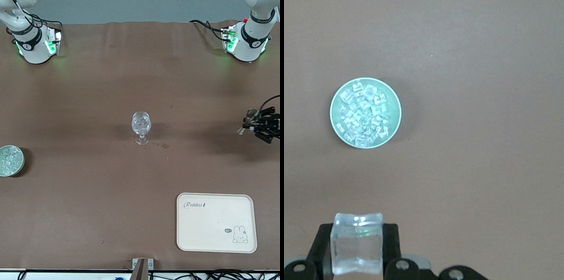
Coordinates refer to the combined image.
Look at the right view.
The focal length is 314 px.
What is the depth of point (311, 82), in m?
0.63
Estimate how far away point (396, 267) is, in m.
0.12
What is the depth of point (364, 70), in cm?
62.8
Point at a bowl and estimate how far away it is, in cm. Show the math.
Pixel: (366, 112)
Edge pixels: (329, 113), (401, 113)
Size in pixels = 401 - 329 = 72 px
True size ~ 13.5 cm
Distance = focal length * true size / size in pixels = 314 * 13.5 / 72 = 58.9 cm
